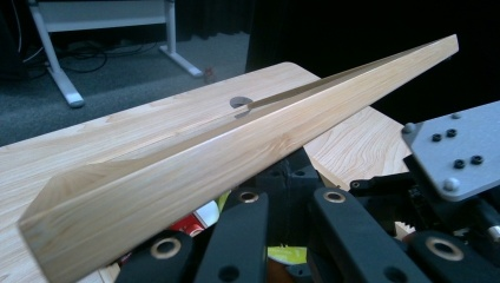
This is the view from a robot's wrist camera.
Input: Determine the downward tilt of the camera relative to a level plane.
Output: 41°.
